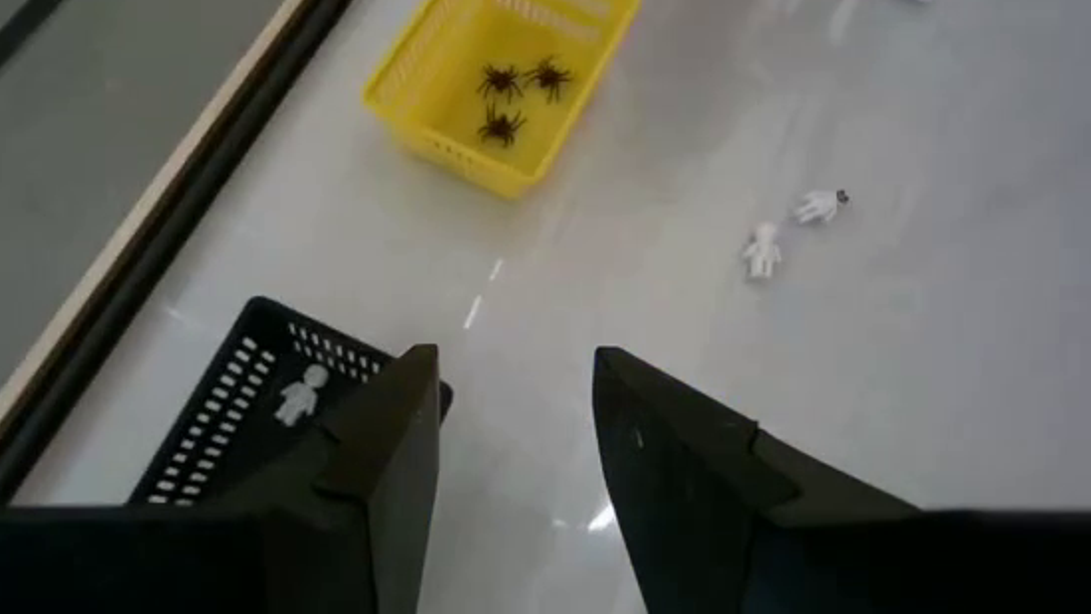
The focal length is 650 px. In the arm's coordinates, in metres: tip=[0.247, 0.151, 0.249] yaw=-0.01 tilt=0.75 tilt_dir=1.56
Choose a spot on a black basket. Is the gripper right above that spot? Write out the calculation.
Black basket: at (227, 436)
Going straight down, the gripper lands at: (483, 482)
Offset right in the picture ≈ -0.133 m
Offset up in the picture ≈ 0.022 m
Picture right, in the arm's axes = (cos(yaw), sin(yaw)) = (cos(-0.01), sin(-0.01)) = (1.000, -0.010)
Picture up, in the arm's axes = (-sin(yaw), cos(yaw)) = (0.010, 1.000)
Move = offset right · picture right + offset up · picture up = -0.133 · (1.000, -0.010) + 0.022 · (0.010, 1.000) = (-0.133, 0.023) m
Target = tip + move = (0.247, 0.151) + (-0.133, 0.023) = (0.114, 0.174) m
Distance to move = √((-0.133)² + 0.023²) = 0.135 m
Lined up (within 0.02 m)? 0.135 ≥ 0.02, so no
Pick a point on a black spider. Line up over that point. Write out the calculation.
Black spider: at (501, 78)
Going straight down, the gripper lands at: (483, 482)
Offset right in the picture ≈ 0.016 m
Offset up in the picture ≈ 0.251 m
Picture right, in the arm's axes = (cos(yaw), sin(yaw)) = (cos(-0.01), sin(-0.01)) = (1.000, -0.010)
Picture up, in the arm's axes = (-sin(yaw), cos(yaw)) = (0.010, 1.000)
Move = offset right · picture right + offset up · picture up = 0.016 · (1.000, -0.010) + 0.251 · (0.010, 1.000) = (0.019, 0.251) m
Target = tip + move = (0.247, 0.151) + (0.019, 0.251) = (0.266, 0.402) m
Distance to move = √(0.019² + 0.251²) = 0.252 m
Lined up before the move (within 0.02 m)? 0.252 ≥ 0.02, so no
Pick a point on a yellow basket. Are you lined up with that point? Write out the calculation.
Yellow basket: at (519, 8)
Going straight down, the gripper lands at: (483, 482)
Offset right in the picture ≈ 0.029 m
Offset up in the picture ≈ 0.301 m
Picture right, in the arm's axes = (cos(yaw), sin(yaw)) = (cos(-0.01), sin(-0.01)) = (1.000, -0.010)
Picture up, in the arm's axes = (-sin(yaw), cos(yaw)) = (0.010, 1.000)
Move = offset right · picture right + offset up · picture up = 0.029 · (1.000, -0.010) + 0.301 · (0.010, 1.000) = (0.032, 0.301) m
Target = tip + move = (0.247, 0.151) + (0.032, 0.301) = (0.279, 0.452) m
Distance to move = √(0.032² + 0.301²) = 0.303 m
Lined up (within 0.02 m)? 0.303 ≥ 0.02, so no
